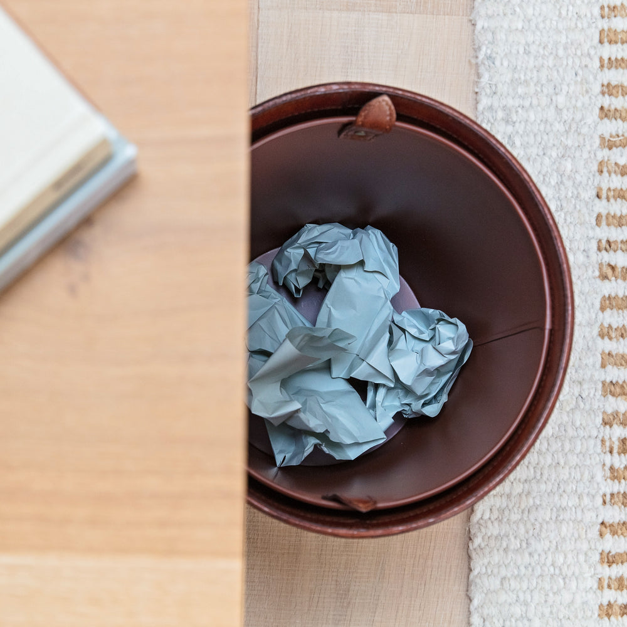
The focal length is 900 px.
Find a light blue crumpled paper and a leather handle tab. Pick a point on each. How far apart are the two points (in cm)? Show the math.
Light blue crumpled paper: pixel (343, 346), depth ~ 64.9 cm
Leather handle tab: pixel (371, 120), depth ~ 52.4 cm
Difference in the image plane ~ 13.7 cm
Depth difference = 64.9 - 52.4 = 12.5 cm
Distance = sqrt(difference in the image plane**2 + depth difference**2) = sqrt(13.7**2 + 12.5**2) = 18.5 cm
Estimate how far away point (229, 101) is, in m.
0.395
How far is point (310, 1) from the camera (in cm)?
71.5
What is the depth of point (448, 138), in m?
0.573
